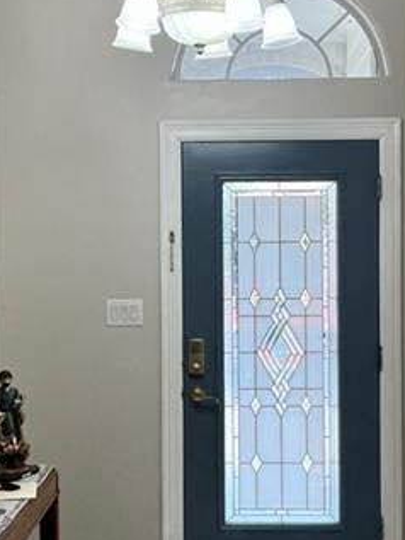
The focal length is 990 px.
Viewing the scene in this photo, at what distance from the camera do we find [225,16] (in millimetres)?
3190

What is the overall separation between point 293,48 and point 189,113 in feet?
1.80

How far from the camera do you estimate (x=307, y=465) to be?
4436 millimetres

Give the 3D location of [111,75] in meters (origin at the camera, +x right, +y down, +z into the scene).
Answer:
(-0.41, -0.87, 4.44)

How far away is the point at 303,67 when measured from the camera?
4439 mm

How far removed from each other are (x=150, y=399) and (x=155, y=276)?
1.81 feet

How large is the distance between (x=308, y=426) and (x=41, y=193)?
1.59 meters

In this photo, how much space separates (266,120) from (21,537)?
2.11 metres

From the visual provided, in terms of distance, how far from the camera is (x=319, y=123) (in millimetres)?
4386

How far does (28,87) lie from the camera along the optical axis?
4469 millimetres

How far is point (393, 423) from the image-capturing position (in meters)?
4.40

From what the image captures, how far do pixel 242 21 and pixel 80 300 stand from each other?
1700 mm

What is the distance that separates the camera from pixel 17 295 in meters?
4.48

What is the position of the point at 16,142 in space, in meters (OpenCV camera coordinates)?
(-0.84, -0.57, 4.48)

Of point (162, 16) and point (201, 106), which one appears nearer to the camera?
point (162, 16)

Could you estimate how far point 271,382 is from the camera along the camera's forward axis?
14.5 ft

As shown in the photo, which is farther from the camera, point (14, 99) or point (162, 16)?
point (14, 99)

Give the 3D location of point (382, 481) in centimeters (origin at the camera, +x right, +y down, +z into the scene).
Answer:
(80, 94, 442)

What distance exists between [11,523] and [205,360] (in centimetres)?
149

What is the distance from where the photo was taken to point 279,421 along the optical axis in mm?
4427

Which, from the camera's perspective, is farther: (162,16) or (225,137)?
(225,137)
